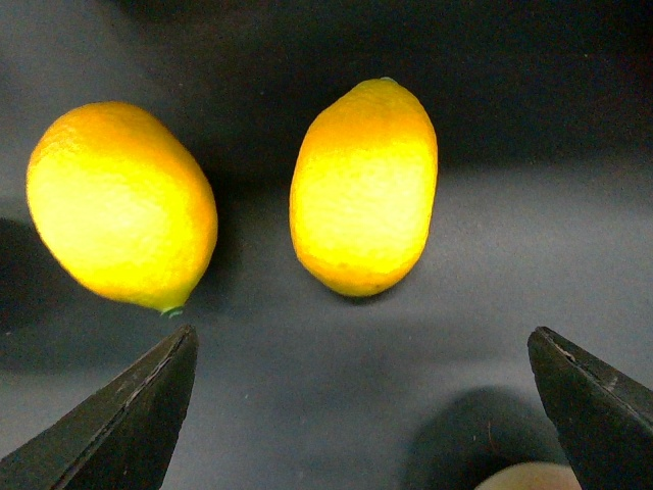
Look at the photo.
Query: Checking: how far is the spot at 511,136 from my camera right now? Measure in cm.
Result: Roughly 18.3 cm from the viewpoint.
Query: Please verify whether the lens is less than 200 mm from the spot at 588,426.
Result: Yes.
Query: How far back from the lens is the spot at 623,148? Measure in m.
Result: Approximately 0.175 m.
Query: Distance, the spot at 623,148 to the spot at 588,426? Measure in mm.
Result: I get 146 mm.
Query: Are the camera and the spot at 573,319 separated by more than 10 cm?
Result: Yes.
